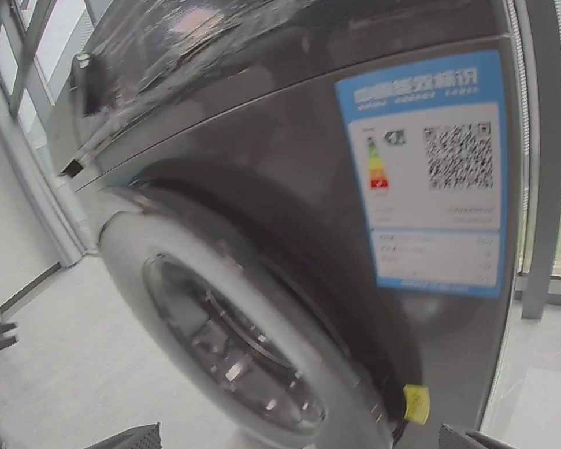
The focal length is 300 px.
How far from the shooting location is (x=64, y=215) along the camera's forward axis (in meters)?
2.94

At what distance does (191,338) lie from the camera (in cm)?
47.5

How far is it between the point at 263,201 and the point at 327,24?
0.350ft

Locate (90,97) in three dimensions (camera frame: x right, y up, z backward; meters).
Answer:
(-0.168, 0.118, -0.239)

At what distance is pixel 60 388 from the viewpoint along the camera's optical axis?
1120mm

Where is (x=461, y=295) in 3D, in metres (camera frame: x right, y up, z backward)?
(0.093, -0.034, -0.135)

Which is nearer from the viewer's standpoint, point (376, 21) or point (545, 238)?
point (376, 21)

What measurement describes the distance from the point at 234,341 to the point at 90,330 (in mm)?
1532

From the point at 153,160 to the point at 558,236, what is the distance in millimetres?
846

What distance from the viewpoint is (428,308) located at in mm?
152

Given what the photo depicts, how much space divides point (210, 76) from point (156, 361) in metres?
1.24

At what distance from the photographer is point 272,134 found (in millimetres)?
160

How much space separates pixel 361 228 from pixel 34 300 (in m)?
3.67

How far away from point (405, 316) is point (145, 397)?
1111 mm

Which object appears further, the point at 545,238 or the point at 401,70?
the point at 545,238

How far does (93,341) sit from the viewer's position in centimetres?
142.7

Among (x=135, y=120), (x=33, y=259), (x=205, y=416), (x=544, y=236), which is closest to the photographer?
(x=135, y=120)

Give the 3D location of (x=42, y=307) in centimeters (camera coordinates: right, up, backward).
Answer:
(-222.6, -68.2, -229.2)

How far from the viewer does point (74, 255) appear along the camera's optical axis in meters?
3.00

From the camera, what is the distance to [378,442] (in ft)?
0.57

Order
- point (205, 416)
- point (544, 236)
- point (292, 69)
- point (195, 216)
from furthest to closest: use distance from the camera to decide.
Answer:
point (205, 416), point (544, 236), point (195, 216), point (292, 69)

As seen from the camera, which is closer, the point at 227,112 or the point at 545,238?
the point at 227,112

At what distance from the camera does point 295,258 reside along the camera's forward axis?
0.635ft
